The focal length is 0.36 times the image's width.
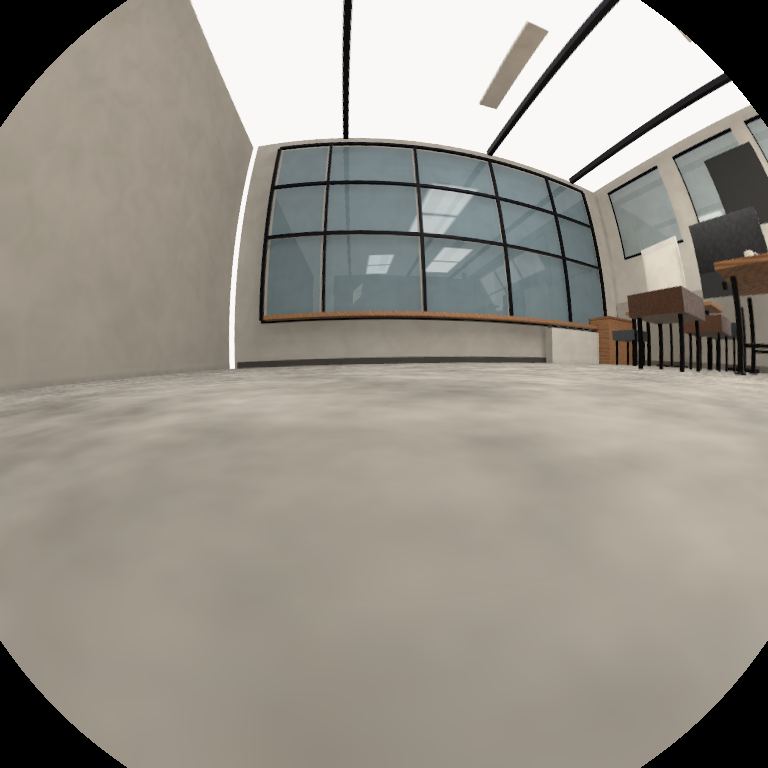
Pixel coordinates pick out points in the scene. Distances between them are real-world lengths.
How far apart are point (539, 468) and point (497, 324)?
4.66 m

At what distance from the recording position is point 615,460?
0.297ft

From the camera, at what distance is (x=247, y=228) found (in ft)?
12.17

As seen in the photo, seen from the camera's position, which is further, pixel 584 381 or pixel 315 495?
pixel 584 381

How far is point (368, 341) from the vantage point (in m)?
4.08

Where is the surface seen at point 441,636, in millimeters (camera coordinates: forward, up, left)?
(31, -41, -9)

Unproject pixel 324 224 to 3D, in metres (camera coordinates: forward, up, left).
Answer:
(3.726, 2.449, 0.913)

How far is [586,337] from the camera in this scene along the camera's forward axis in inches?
163.33

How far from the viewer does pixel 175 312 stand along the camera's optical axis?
2372 millimetres

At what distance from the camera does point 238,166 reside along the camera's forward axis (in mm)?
3197

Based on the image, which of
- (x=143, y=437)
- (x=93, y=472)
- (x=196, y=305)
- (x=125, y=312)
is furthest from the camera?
(x=196, y=305)

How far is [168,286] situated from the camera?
2180mm

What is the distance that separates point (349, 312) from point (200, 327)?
202.5 centimetres

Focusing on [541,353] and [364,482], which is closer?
[364,482]

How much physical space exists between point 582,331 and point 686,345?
2.21 metres

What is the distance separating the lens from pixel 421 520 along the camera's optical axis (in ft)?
0.23

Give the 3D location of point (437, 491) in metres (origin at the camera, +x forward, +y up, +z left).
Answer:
(0.087, -0.036, -0.018)

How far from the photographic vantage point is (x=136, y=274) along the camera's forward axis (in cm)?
164.3

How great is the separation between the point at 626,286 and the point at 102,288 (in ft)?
26.48

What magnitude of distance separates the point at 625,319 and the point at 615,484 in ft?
20.25

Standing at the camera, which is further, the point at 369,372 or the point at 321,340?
the point at 321,340

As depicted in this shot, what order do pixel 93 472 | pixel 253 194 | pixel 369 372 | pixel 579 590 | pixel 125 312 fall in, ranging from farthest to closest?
pixel 253 194 → pixel 125 312 → pixel 369 372 → pixel 93 472 → pixel 579 590

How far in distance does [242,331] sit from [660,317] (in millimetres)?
4872
